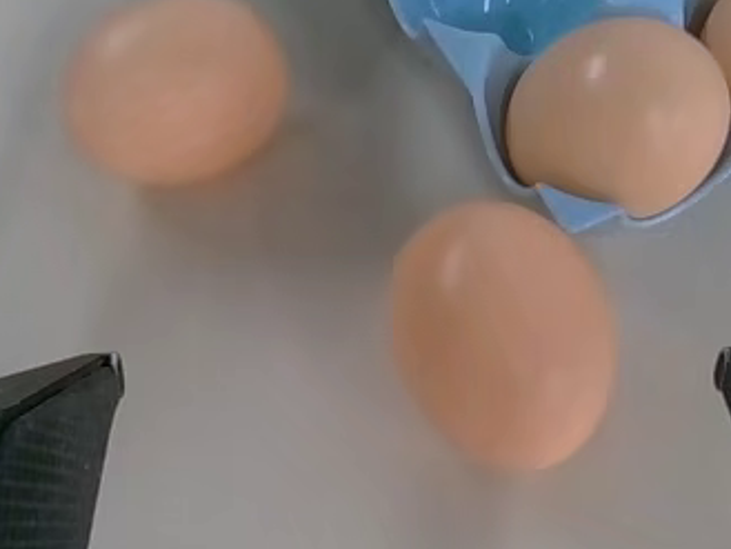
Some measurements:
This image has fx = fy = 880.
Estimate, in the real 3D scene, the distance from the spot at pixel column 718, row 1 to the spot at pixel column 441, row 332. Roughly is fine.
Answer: 0.09 metres.
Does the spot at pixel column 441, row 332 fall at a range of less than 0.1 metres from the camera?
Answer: No.
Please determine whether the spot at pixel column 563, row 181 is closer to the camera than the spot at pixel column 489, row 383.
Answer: No.
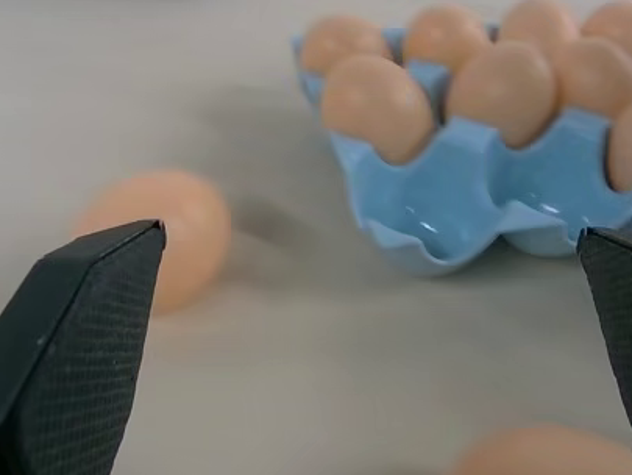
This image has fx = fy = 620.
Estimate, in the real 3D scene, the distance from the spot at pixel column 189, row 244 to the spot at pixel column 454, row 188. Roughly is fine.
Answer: 0.09 metres.
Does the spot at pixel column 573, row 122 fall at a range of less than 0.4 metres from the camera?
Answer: Yes.
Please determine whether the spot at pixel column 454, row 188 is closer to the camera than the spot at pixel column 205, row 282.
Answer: No.
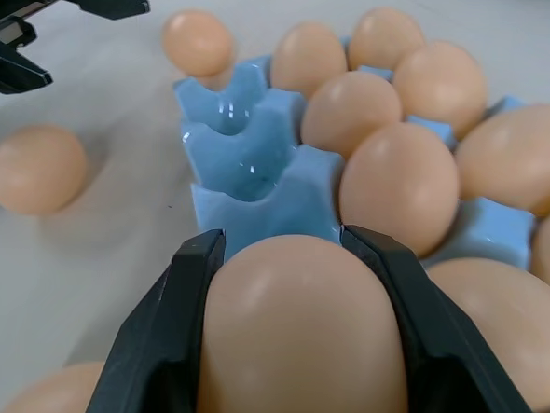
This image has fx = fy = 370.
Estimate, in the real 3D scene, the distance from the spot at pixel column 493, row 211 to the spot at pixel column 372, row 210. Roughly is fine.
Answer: 0.04 metres.
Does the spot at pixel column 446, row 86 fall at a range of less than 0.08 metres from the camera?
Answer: No.
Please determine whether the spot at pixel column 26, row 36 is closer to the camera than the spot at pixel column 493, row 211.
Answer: No.
